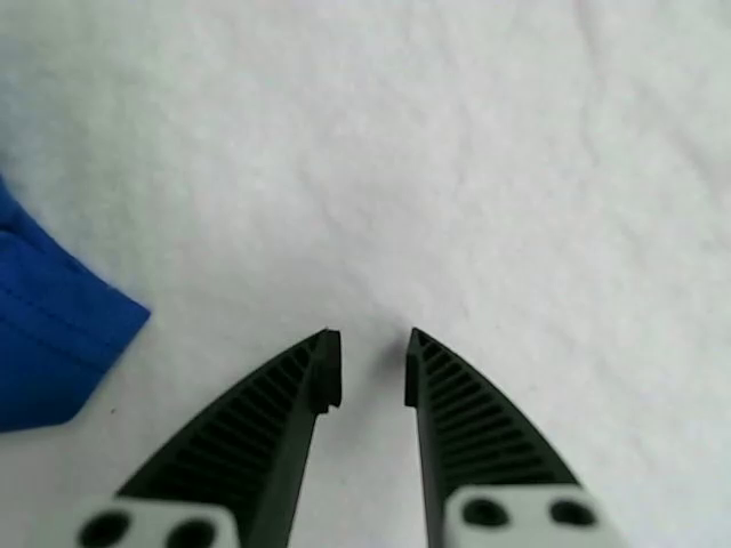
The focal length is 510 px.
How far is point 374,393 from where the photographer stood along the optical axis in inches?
5.54

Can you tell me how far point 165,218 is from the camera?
0.139 meters

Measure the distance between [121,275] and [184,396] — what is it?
0.124 feet

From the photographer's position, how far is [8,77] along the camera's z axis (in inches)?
5.32

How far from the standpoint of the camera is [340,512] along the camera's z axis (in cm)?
14.7

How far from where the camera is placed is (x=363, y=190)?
13.4 centimetres

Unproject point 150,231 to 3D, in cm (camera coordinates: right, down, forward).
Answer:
(-5.8, -1.2, 14.0)

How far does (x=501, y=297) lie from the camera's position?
0.484 feet

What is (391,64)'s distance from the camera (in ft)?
0.423

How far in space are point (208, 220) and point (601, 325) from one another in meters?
0.106

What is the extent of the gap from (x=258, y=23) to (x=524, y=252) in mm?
88

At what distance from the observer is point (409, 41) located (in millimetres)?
128

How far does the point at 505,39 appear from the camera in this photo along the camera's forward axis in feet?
0.412

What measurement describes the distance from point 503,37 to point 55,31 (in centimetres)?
11.4

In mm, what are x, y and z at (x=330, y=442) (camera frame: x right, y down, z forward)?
(-9, 47, 144)

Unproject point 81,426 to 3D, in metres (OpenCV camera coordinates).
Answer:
(-0.081, 0.044, 0.149)

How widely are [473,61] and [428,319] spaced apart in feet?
0.215

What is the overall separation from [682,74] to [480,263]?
64 mm
